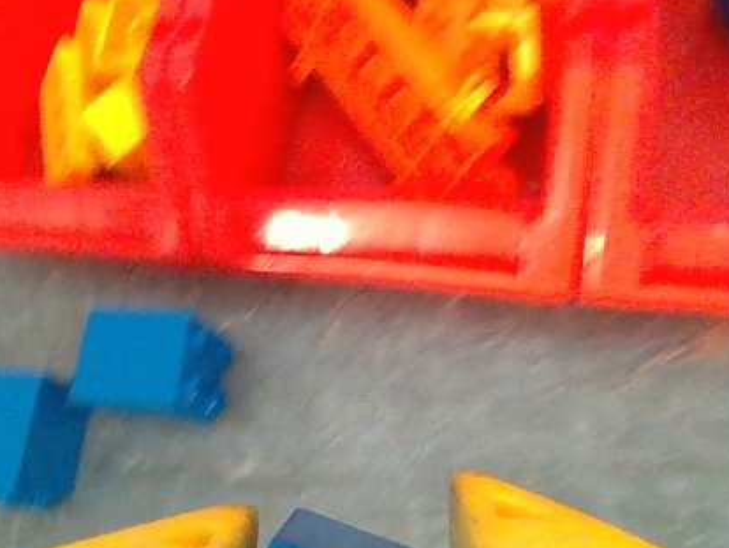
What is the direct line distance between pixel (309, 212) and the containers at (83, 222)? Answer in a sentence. The vector from pixel (309, 212) to the containers at (83, 222) has a length of 8.5 cm.
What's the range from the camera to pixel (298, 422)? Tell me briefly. Looking through the camera, pixel (298, 422) is about 23.4 cm away.
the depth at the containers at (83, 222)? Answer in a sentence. In camera coordinates, the containers at (83, 222) have a depth of 23.7 cm.
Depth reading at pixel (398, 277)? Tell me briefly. From the lens, pixel (398, 277) is about 21.2 cm away.
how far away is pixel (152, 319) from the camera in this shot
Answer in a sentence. Relative to the camera, pixel (152, 319) sits at a depth of 22.4 cm.
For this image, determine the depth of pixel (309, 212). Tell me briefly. The camera depth at pixel (309, 212) is 21.1 cm.
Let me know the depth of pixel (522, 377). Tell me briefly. Pixel (522, 377) has a depth from the camera of 22.4 cm.
